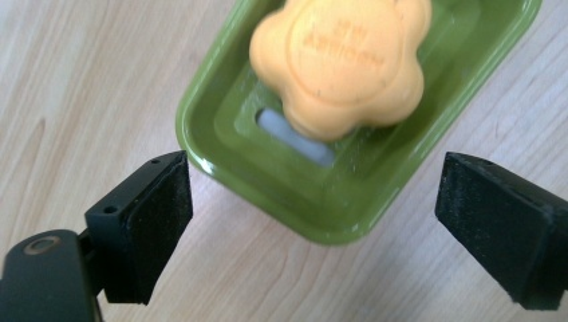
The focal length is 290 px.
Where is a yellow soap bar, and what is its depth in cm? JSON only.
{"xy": [334, 47], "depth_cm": 9.5}
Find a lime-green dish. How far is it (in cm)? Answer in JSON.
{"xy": [330, 200], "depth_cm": 13.5}
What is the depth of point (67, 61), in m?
0.153
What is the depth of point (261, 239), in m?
0.160
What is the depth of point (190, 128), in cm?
11.7
